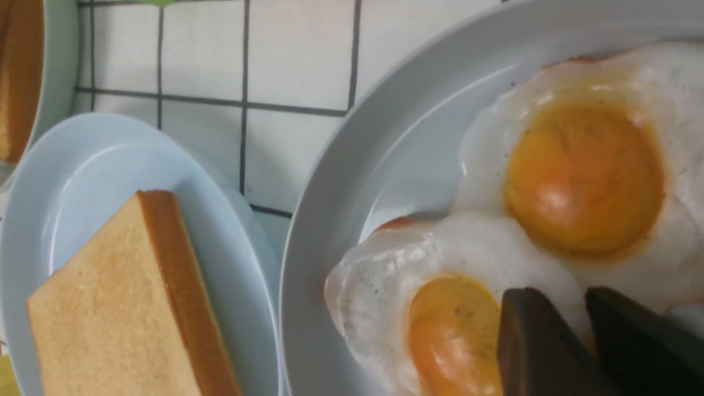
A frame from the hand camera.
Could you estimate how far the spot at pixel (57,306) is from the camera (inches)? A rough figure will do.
About 10 in

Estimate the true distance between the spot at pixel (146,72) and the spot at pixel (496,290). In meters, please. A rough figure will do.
About 0.18 m

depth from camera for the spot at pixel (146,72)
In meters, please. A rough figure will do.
About 0.22 m

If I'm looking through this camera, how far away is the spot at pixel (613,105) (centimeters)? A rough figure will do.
About 12 cm

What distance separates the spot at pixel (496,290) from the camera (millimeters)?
About 123 mm

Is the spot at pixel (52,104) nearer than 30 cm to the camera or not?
Yes

